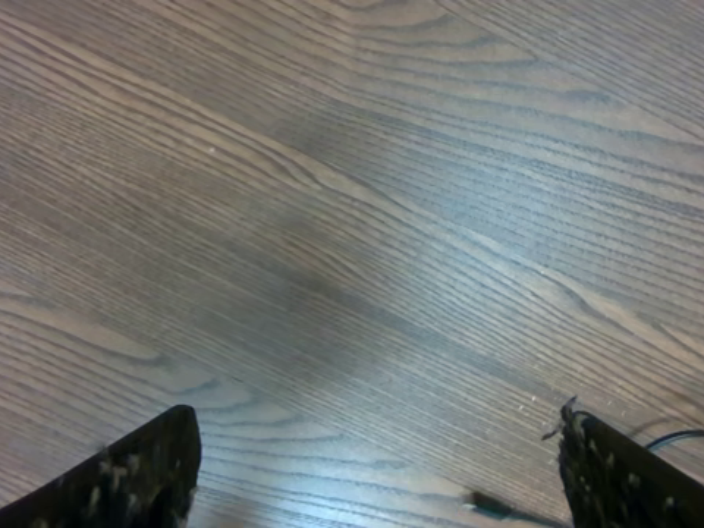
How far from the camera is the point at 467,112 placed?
305 millimetres

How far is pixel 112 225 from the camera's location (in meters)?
0.323

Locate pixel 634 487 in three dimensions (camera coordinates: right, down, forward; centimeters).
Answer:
(4.1, 3.3, 6.6)

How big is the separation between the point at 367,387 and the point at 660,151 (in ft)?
0.828

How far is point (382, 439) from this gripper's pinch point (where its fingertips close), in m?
0.249

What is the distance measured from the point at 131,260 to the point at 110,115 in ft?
0.309

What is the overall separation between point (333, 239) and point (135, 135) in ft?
0.473

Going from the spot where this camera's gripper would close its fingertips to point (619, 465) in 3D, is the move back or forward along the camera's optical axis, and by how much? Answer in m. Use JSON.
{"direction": "back", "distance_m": 0.025}

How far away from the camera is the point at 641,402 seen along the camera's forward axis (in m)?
0.316

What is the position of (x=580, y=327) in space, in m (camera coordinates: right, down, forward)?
(0.156, 0.044, 0.314)

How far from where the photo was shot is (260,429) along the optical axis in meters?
0.331

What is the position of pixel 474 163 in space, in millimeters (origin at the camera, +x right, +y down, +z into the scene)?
(81, -66, 308)

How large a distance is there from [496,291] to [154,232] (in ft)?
0.753

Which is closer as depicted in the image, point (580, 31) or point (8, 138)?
point (580, 31)

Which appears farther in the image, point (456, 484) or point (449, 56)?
point (456, 484)

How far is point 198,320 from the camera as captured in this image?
326mm

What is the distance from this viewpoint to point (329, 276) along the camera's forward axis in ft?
1.046

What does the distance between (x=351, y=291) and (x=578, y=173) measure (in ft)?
0.557

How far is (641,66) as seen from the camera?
0.297 m

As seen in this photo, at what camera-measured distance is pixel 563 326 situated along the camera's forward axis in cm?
31.4

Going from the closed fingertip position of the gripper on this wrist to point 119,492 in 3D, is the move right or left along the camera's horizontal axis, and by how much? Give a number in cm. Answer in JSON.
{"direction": "left", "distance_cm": 3.9}

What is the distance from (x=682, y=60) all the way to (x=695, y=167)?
7.1 cm

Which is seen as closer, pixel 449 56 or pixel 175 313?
pixel 449 56

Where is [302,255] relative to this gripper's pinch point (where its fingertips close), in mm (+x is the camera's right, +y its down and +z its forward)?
(-38, -39, 224)

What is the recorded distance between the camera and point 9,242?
327 mm
